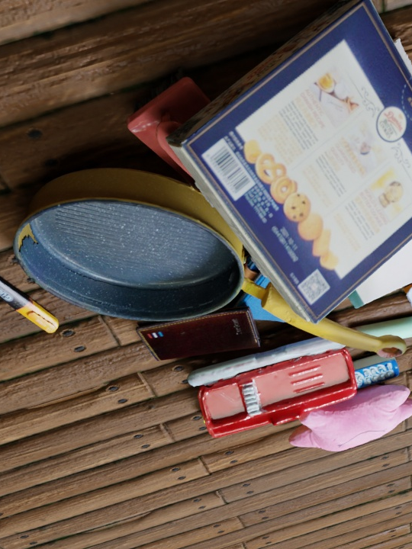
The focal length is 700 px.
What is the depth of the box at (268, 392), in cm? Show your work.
Edge pixels: (201, 415), (354, 371)
Physical size: about 19.7 cm
Apparent size = sqrt((354 - 201)^2 + (415 - 371)^2) = 159 px
Distance from the camera = focal length * physical size / apparent size = 700 * 19.7 / 159 = 86.7 cm
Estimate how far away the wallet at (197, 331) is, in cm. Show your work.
Edge pixels: (146, 345), (256, 327)
Physical size: about 12.3 cm
Apparent size = sqrt((256 - 146)^2 + (345 - 327)^2) = 111 px
Distance from the camera = focal length * physical size / apparent size = 700 * 12.3 / 111 = 77.6 cm
